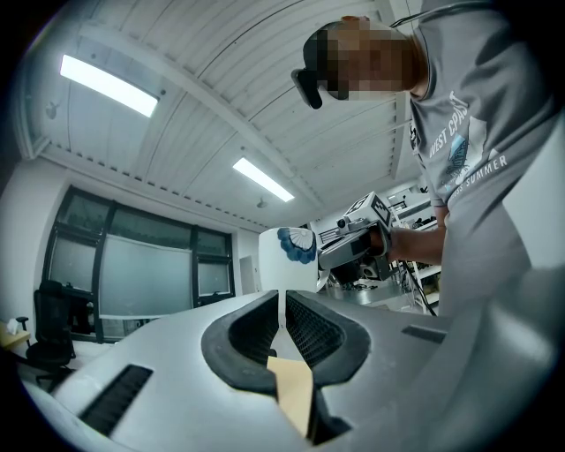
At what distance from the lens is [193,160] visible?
1587mm

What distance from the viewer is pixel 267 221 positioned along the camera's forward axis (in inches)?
149.11

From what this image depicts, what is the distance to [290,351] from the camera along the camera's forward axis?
5.492 feet

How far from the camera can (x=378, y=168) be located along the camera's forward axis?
2.30 meters

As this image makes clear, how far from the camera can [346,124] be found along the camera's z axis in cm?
144.0

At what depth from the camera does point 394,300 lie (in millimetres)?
2202

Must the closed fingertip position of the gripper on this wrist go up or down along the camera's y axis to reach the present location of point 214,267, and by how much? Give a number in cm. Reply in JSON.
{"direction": "down", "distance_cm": 80.3}

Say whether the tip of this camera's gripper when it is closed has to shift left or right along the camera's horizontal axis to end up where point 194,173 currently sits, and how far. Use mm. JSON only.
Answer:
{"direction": "left", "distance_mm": 1412}

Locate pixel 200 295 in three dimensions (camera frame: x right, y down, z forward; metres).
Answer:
(-1.618, 1.301, 2.209)

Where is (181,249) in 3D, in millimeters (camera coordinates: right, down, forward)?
(-2040, 424, 2279)

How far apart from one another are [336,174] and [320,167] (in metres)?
0.45

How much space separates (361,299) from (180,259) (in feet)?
13.67

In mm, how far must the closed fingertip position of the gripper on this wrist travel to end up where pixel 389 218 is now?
236

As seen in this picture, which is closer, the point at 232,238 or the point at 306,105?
the point at 306,105

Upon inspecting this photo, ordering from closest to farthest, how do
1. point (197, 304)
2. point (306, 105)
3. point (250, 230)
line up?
point (306, 105) → point (197, 304) → point (250, 230)

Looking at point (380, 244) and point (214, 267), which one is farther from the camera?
point (214, 267)

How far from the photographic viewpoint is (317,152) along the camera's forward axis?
1.85 m

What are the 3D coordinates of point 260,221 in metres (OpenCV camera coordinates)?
(-0.661, -0.189, 3.696)

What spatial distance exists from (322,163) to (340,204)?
4.546 feet

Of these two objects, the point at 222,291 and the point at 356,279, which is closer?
the point at 356,279

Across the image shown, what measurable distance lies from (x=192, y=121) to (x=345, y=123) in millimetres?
1868

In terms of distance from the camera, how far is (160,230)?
6.713 ft

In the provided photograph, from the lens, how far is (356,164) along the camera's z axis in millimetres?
2171

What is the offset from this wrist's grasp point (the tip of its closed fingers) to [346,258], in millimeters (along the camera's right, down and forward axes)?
(76, -12, 62)

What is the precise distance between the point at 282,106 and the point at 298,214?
2.68 metres

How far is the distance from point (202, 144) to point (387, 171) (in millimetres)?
3454

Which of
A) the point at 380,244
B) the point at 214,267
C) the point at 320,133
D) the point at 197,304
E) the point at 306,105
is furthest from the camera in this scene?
the point at 214,267
